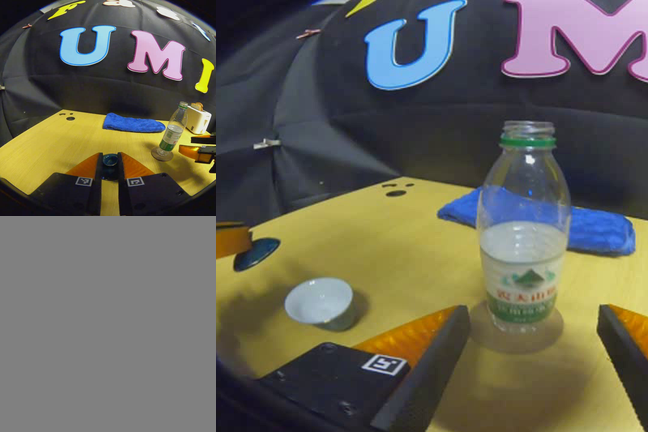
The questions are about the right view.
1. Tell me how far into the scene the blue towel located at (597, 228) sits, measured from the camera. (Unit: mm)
338 millimeters
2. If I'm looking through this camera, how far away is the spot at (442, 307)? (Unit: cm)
28.0 centimeters
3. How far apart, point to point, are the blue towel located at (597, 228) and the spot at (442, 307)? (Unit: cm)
27.1 centimeters
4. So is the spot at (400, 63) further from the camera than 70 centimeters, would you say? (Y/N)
N
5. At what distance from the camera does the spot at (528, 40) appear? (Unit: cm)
32.8 centimeters
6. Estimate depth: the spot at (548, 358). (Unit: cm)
18.3 centimeters
